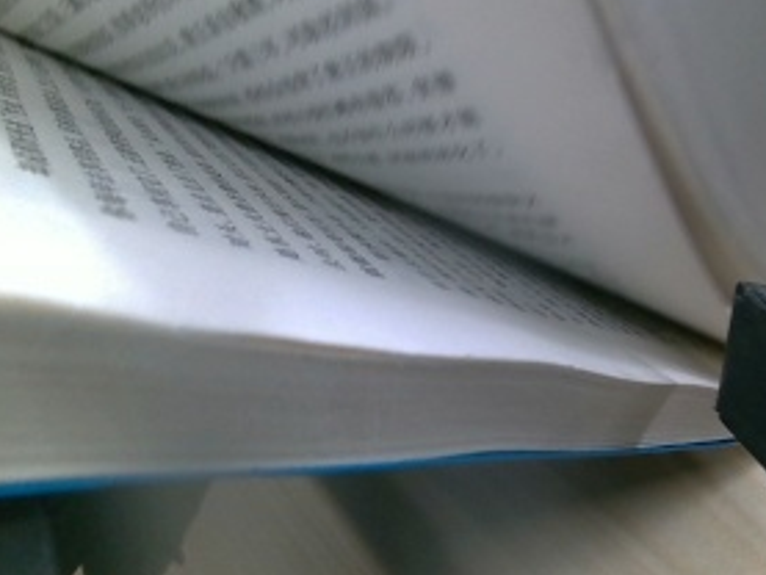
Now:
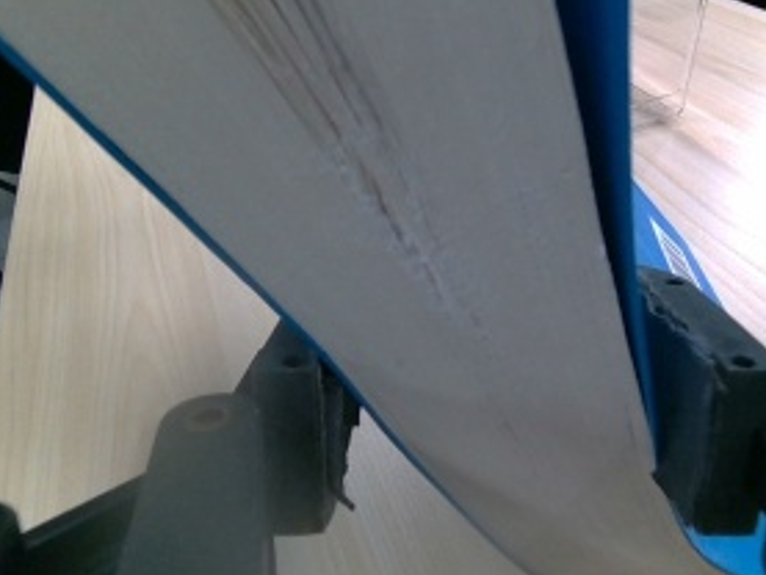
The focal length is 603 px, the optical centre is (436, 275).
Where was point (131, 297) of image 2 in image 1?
out of view
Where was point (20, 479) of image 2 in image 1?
out of view
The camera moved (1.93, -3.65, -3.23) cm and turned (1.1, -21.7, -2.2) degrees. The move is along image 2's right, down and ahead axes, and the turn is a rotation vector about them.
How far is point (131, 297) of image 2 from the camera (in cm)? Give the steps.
In image 1: out of view, so can't triangulate
Estimated depth ≈ 31.4 cm
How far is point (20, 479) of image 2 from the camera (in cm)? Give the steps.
In image 1: out of view, so can't triangulate
Estimated depth ≈ 23.9 cm
